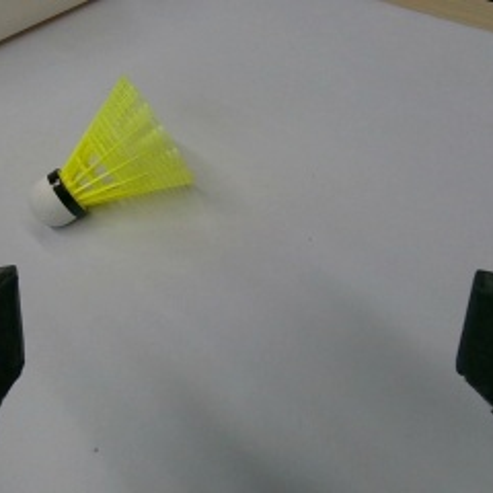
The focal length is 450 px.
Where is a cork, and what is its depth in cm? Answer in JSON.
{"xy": [48, 200], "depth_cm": 22.1}
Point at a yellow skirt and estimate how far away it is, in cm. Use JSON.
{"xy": [134, 144], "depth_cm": 21.1}
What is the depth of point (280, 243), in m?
0.217
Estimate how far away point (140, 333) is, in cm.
19.5
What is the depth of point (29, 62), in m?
0.353
